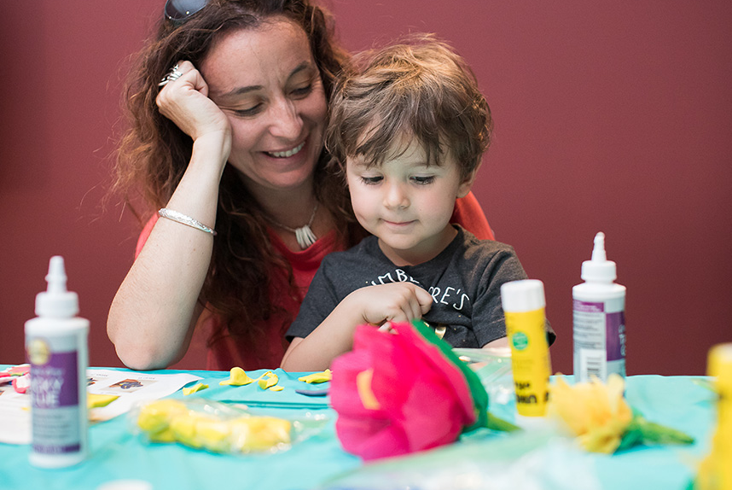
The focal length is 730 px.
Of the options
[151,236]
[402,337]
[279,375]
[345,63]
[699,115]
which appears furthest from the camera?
[699,115]

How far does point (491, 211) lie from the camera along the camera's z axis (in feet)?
7.20

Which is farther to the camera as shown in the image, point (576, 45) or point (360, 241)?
point (576, 45)

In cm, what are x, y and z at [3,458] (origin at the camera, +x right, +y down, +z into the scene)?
(-35, 21, 71)

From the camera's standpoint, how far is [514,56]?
2137mm

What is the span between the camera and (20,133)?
7.71 ft

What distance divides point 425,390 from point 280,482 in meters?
0.15

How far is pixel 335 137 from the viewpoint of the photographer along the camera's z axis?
122cm

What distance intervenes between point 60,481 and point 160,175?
2.98ft

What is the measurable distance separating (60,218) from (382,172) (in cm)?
163

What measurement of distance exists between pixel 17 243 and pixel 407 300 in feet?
5.86

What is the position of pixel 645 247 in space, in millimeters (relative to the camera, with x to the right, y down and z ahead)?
(818, 9, 2138)

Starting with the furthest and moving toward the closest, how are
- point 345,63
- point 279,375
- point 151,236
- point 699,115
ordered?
point 699,115 > point 345,63 > point 151,236 > point 279,375

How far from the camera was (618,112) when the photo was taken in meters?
2.11

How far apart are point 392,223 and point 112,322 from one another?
496mm

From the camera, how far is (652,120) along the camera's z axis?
209cm

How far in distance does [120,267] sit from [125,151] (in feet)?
3.03

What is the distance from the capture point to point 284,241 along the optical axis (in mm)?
1542

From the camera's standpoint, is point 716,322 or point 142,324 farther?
point 716,322

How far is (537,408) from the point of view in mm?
732

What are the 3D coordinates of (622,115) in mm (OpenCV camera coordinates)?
(743, -374, 2108)

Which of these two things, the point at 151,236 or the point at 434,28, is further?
the point at 434,28

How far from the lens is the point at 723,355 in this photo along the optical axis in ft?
1.54
